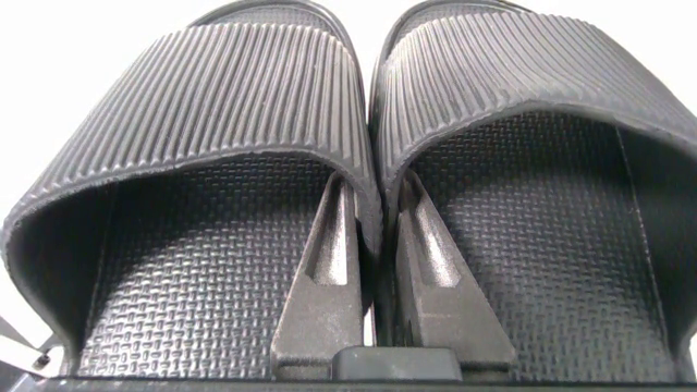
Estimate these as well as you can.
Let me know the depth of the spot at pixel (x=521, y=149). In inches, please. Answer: 4.9 in
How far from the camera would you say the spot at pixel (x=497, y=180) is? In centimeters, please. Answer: 12.3 cm
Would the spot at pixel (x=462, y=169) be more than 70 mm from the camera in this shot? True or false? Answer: True
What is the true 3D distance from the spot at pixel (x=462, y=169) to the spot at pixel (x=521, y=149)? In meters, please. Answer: 0.024 m
